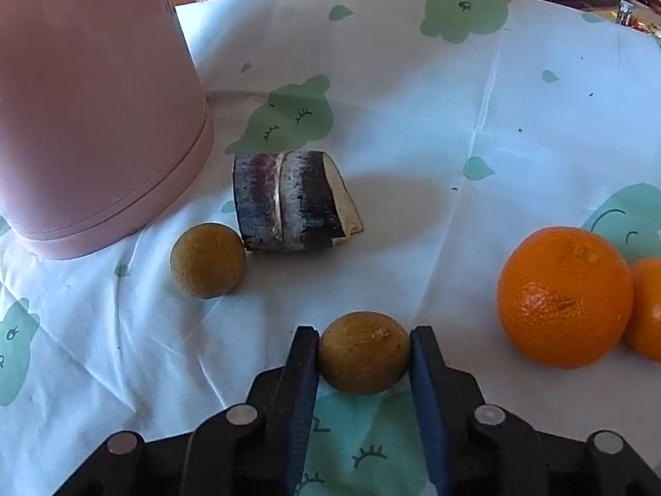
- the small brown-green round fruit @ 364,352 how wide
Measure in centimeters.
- 2.6 centimeters
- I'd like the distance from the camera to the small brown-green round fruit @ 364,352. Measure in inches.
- I'd estimate 4.2 inches.
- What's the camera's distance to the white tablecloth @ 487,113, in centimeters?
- Roughly 17.7 centimeters.
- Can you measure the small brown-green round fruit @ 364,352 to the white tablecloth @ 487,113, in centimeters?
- roughly 12.8 centimeters
